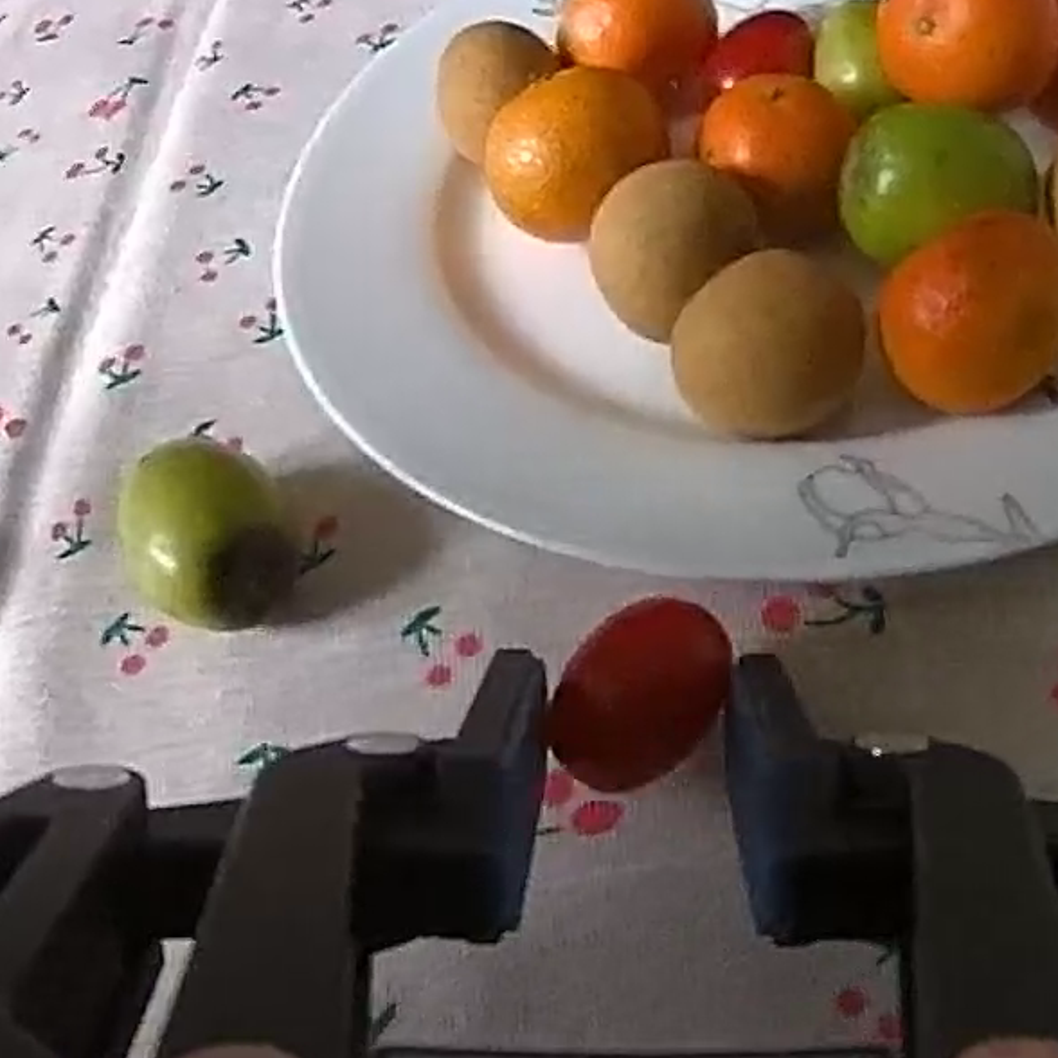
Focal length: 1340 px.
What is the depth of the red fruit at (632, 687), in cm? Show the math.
Actual size: about 1.7 cm
Edges: (581, 642), (698, 744)
Size in the image = sqrt((698 - 581)^2 + (744 - 642)^2) = 155 px
Depth = focal length * actual size / size in the image = 1340 * 1.7 / 155 = 14.7 cm
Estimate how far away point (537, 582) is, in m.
0.201
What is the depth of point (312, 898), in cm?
7.4
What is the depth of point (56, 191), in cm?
31.2
